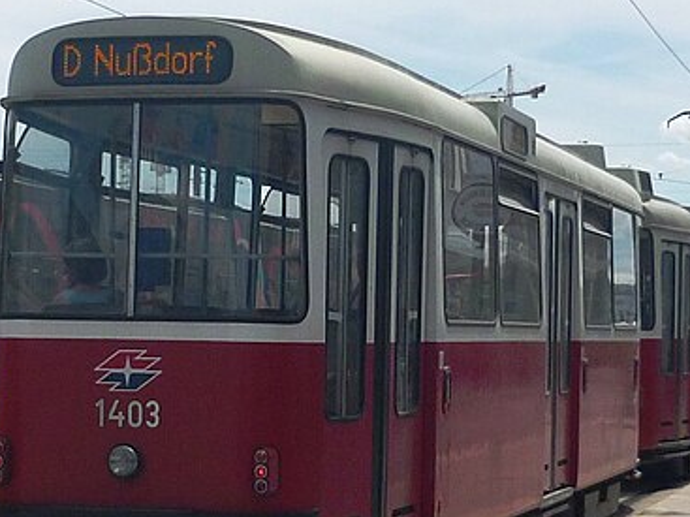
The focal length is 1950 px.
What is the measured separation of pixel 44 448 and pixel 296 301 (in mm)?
1495

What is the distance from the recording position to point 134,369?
384 inches

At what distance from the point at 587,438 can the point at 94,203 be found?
7.09 metres

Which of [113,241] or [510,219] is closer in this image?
[113,241]

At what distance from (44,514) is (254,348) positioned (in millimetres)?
1385

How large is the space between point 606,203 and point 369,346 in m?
6.74

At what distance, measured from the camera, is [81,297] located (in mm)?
9883

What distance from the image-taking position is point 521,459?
13.4 m

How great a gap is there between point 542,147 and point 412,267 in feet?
12.0

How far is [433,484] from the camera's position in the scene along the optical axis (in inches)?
437

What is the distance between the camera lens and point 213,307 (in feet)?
31.9

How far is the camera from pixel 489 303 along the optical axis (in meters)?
12.3

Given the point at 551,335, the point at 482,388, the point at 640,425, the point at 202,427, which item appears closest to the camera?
the point at 202,427

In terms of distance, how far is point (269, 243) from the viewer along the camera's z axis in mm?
9744

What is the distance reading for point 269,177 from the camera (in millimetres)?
9811

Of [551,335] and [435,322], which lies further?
[551,335]

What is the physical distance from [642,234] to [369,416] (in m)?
10.7

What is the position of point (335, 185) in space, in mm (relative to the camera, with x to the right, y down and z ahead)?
(-49, -378, 10095)

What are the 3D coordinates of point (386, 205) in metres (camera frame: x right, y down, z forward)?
(0.22, -0.28, 10.53)

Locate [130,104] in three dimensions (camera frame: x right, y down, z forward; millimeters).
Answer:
(-1095, -788, 9974)

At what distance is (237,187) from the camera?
32.0 ft

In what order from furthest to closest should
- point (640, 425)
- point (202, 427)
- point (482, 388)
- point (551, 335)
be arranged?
point (640, 425) > point (551, 335) > point (482, 388) > point (202, 427)
